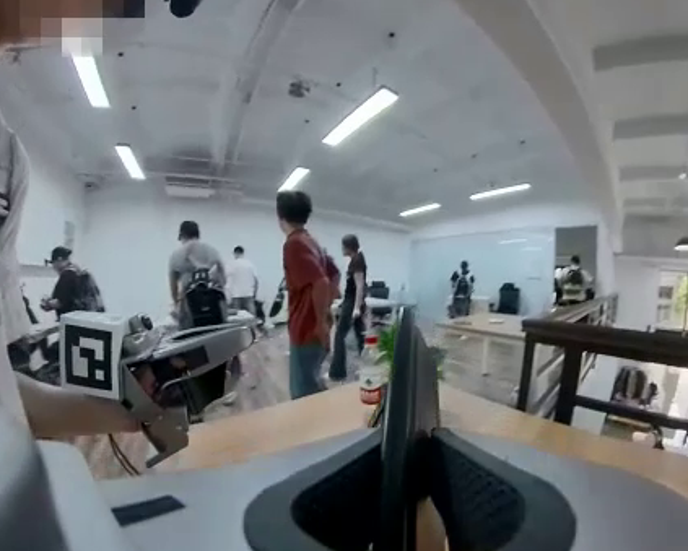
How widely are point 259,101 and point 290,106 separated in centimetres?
47.6

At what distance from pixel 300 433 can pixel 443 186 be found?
6.86 metres

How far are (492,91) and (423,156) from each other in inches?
92.88

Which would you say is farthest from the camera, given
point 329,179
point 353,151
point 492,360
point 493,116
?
point 329,179

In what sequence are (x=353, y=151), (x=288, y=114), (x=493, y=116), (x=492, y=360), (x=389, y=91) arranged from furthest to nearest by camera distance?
1. (x=353, y=151)
2. (x=288, y=114)
3. (x=493, y=116)
4. (x=492, y=360)
5. (x=389, y=91)

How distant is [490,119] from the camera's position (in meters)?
3.27

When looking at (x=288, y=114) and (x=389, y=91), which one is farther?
(x=288, y=114)

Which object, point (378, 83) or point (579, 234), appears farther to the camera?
point (579, 234)

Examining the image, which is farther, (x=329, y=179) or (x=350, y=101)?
(x=329, y=179)

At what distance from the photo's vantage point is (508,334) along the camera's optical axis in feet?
4.99

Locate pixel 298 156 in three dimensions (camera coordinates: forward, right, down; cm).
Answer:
(540.2, -106.7, -259.7)

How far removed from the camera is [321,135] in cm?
452.7

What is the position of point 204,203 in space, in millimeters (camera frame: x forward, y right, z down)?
(4970, -2879, -1474)

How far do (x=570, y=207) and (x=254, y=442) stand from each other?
6214 millimetres

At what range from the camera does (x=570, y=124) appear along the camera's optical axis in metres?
1.02

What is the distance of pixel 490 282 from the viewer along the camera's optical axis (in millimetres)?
5345

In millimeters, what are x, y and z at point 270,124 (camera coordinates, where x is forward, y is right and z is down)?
(4171, -1371, -2637)

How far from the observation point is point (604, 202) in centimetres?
188.7

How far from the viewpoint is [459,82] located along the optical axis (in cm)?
268.7

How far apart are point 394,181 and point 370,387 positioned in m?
6.60

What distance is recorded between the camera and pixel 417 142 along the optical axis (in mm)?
4498

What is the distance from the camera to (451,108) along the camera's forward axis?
10.754 ft

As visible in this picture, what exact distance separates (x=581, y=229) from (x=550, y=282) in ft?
4.36
